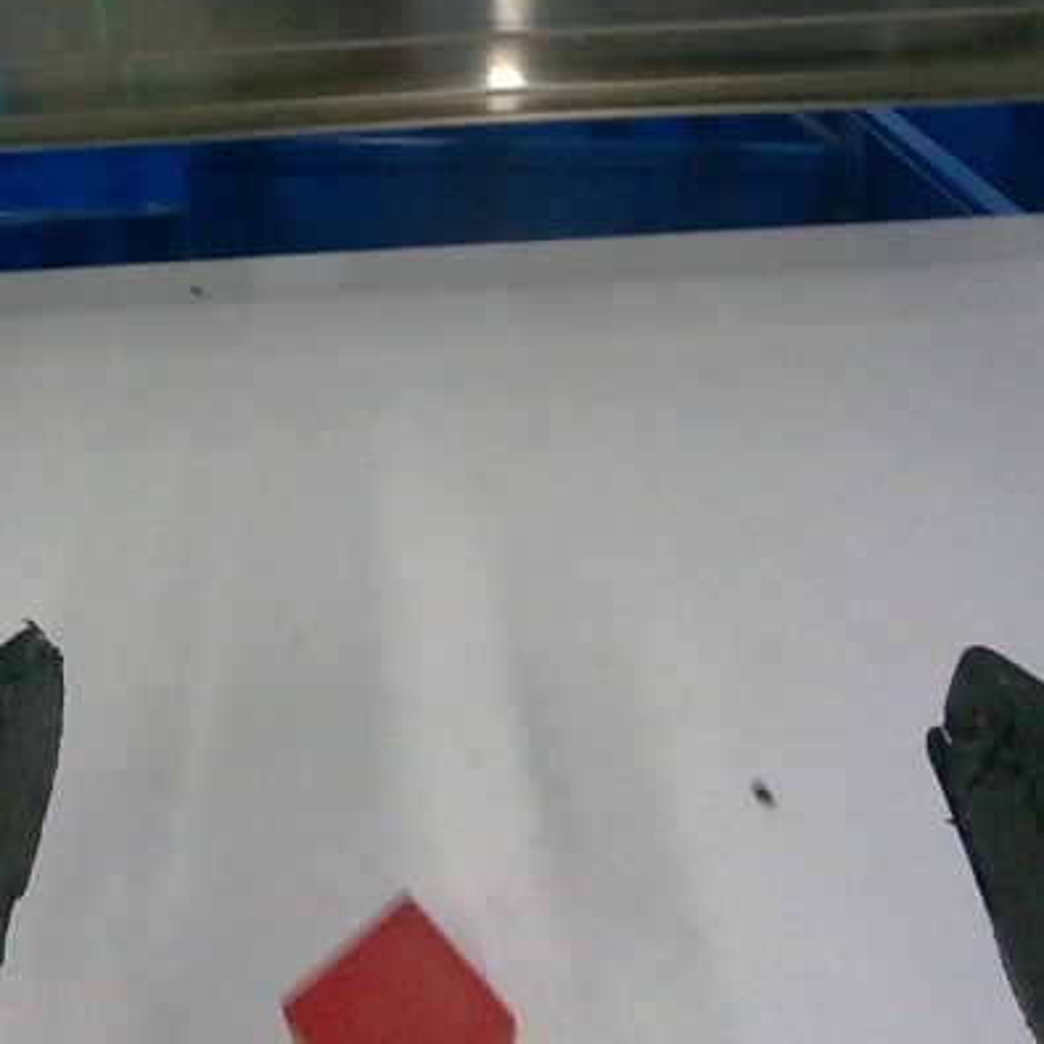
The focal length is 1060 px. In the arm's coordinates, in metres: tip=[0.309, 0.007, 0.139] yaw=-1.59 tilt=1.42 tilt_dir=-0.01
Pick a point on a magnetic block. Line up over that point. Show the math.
Magnetic block: pixel (400, 981)
Spot straight below the gripper: below the picture
Gap right in the picture ≈ -0.017 m
Gap up in the picture ≈ 0.031 m
Picture right, in the arm's axes = (cos(yaw), sin(yaw)) = (cos(-1.59), sin(-1.59)) = (-0.019, -1.000)
Picture up, in the arm's axes = (-sin(yaw), cos(yaw)) = (1.000, -0.019)
Move = gap right * picture right + gap up * picture up = -0.017 * (-0.019, -1.000) + 0.031 * (1.000, -0.019) = (0.031, 0.016) m
New position = tip + move = (0.309, 0.007) + (0.031, 0.016) = (0.340, 0.023) m
Distance to move = sqrt(0.031^2 + 0.016^2) = 0.035 m
Lined up to begin with (within 0.02 m)? 0.035 >= 0.02, so no
